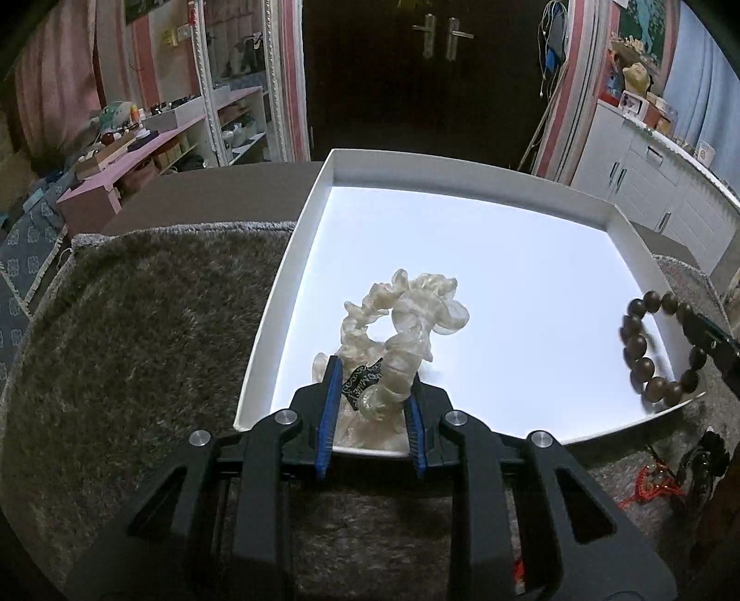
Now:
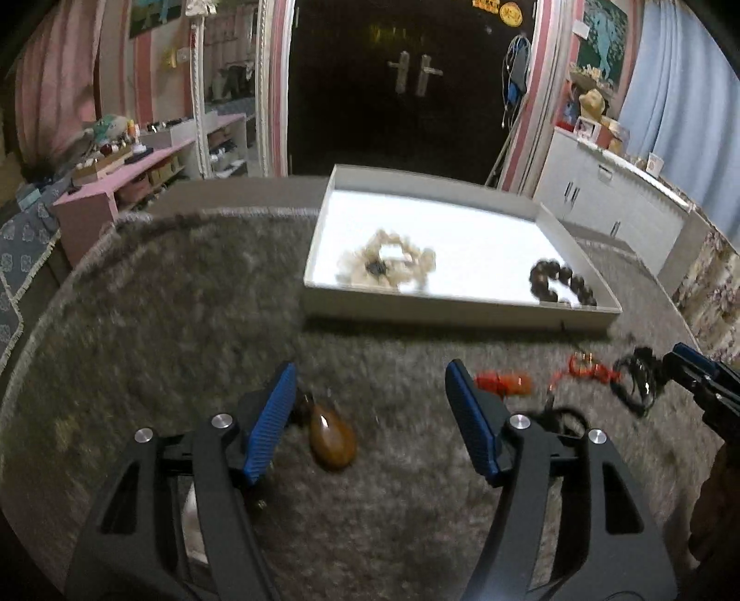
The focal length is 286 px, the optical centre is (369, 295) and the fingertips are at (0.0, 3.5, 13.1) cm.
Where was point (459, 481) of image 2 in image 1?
out of view
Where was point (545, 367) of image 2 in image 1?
[612, 496]
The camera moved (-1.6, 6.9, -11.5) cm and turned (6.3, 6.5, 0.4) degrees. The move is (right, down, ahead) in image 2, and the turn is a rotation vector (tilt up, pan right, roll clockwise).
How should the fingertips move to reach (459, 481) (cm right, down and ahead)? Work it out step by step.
Same point in image 1: out of view, so can't triangulate
Estimated depth ≈ 13.8 cm
Right of the camera ≈ 5.4 cm
Down from the camera ≈ 11.2 cm
From the fingertips = (right, down, depth) − fingertips = (5.4, 11.2, 13.8) − (0.0, 3.5, 13.1) = (5.4, 7.7, 0.7) cm
Between the fingers? no
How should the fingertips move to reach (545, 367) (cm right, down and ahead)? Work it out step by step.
Same point in image 1: (612, 496)
Lens distortion: too large to triangulate
Estimated depth ≈ 20.5 cm
Right of the camera ≈ 15.0 cm
Down from the camera ≈ 6.2 cm
From the fingertips = (right, down, depth) − fingertips = (15.0, 6.2, 20.5) − (0.0, 3.5, 13.1) = (15.0, 2.7, 7.4) cm
Between the fingers? no
